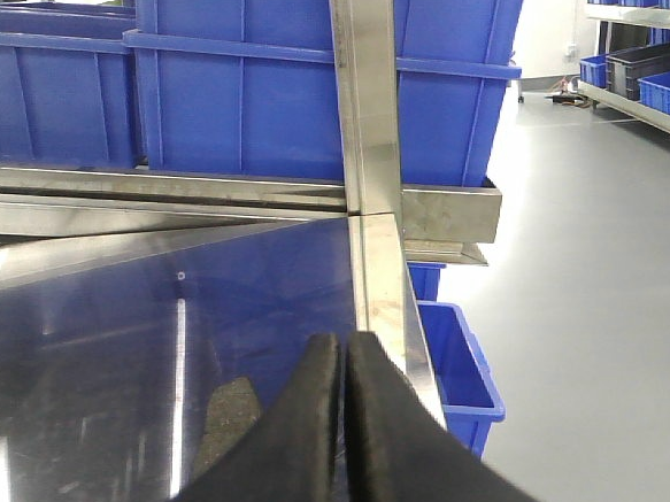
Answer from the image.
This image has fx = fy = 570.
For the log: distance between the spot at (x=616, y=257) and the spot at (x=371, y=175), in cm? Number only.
205.6
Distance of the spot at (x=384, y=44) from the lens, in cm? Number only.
59.0
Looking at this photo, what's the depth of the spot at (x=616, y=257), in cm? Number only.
237.0
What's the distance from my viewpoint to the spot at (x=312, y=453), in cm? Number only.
7.6
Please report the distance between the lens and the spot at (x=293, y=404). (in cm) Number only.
9.0
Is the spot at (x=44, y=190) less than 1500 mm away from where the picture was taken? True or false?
true
